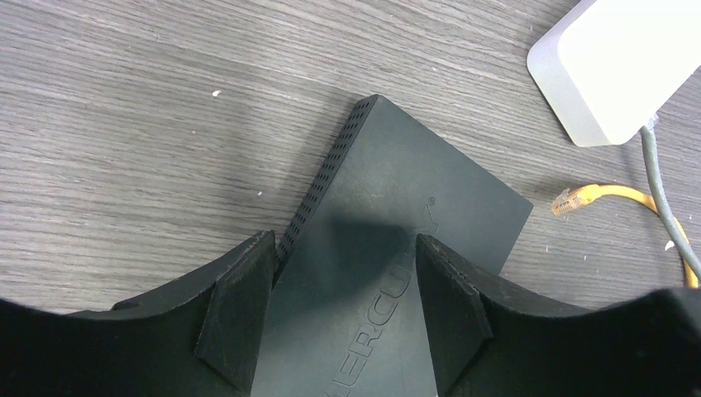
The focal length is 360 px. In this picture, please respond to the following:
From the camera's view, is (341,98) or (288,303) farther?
(341,98)

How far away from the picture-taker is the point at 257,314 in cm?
12.1

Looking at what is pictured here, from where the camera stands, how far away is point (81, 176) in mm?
135

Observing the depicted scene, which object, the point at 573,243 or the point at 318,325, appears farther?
the point at 573,243

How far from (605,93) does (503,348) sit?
0.583ft

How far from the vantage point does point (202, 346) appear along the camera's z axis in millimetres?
77

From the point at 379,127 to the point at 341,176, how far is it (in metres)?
0.025

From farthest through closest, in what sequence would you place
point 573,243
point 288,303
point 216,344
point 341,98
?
point 573,243 → point 341,98 → point 288,303 → point 216,344

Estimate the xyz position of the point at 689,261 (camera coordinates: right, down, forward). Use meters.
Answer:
(0.236, 0.042, 0.246)

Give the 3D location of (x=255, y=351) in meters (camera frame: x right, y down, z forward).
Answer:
(-0.032, 0.051, 0.119)

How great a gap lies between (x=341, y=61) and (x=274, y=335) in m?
0.121

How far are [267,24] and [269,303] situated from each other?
0.377ft

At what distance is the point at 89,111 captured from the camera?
13.3 centimetres

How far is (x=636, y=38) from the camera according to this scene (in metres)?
0.185

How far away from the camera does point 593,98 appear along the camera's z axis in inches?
7.14

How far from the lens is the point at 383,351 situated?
6.26 inches

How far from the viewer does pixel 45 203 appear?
0.132 m

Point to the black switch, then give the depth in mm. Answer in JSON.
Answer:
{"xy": [388, 174], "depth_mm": 148}
